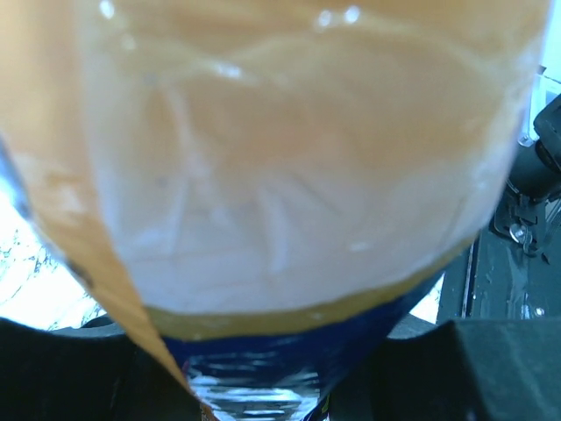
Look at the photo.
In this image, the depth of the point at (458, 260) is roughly 41.0 centimeters.
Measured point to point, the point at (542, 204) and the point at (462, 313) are 21.1 centimeters apart.
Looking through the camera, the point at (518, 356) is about 3.5 centimeters away.
